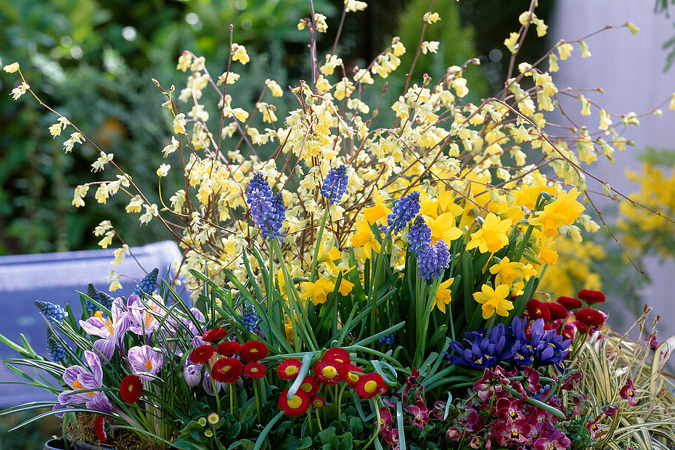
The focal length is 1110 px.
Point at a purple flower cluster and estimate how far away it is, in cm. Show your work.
Pixel: (512, 346)
Opposite edges: (448, 354), (570, 343)
Apparent span = √((570 - 448)² + (354 - 343)²) = 122 px
True span ≈ 12.6 cm
Depth = focal length × true span / apparent span = 1110 × 12.6 / 122 = 114.6 cm
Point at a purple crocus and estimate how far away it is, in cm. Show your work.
Pixel: (109, 328)
Opposite edges: (98, 351), (122, 298)
Apparent span = √((122 - 98)² + (351 - 298)²) = 58 px
True span ≈ 5.9 cm
Depth = focal length × true span / apparent span = 1110 × 5.9 / 58 = 112.9 cm
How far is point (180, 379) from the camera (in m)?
1.135
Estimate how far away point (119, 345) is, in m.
1.140
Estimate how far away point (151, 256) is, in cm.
193.6
